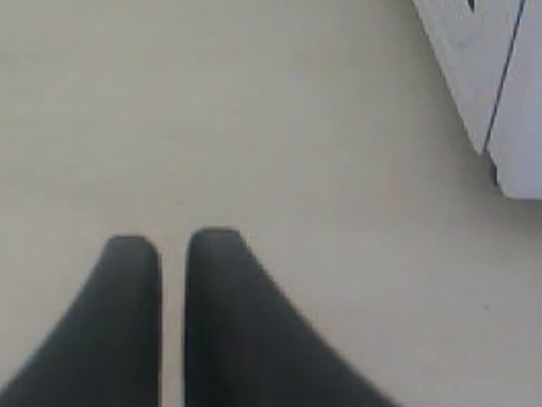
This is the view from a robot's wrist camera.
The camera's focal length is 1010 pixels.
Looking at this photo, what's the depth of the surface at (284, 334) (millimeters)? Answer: I'd say 93 mm.
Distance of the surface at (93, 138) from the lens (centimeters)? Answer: Around 43.1 cm.
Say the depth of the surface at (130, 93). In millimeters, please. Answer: I'd say 459 mm.
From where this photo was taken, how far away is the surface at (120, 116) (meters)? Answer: 0.444 m, roughly.
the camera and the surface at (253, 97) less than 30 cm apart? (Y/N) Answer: N.
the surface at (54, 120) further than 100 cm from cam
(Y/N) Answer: N.
